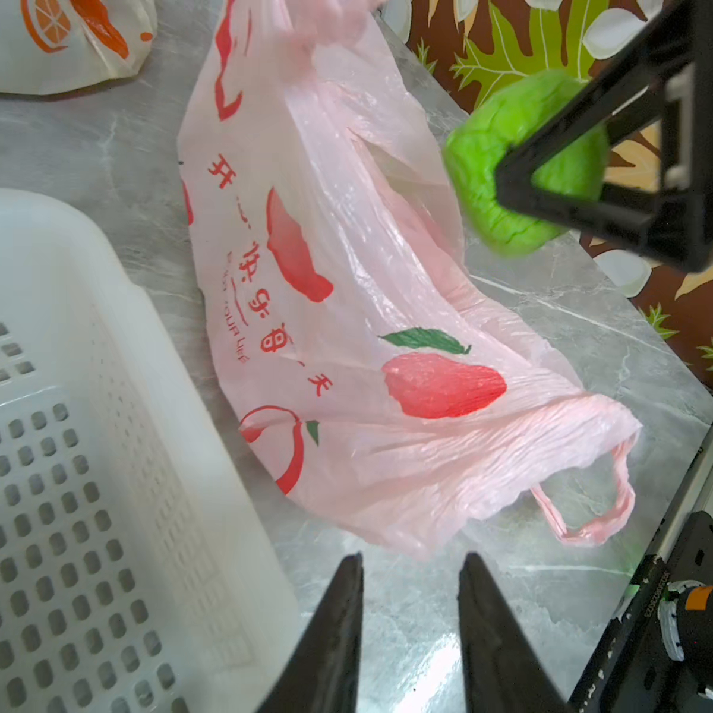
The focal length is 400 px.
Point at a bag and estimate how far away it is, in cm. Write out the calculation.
Pixel: (410, 407)
Endpoints: (204, 65), (494, 512)
Size in the image = √((494 − 204)² + (512 − 65)²) = 533 px
Actual size ≈ 22.3 cm
Distance = focal length × actual size ÷ size in the image = 400 × 22.3 ÷ 533 = 16.7 cm
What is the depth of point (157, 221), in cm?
30.3
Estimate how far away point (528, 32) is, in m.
0.50
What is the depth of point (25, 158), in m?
0.29
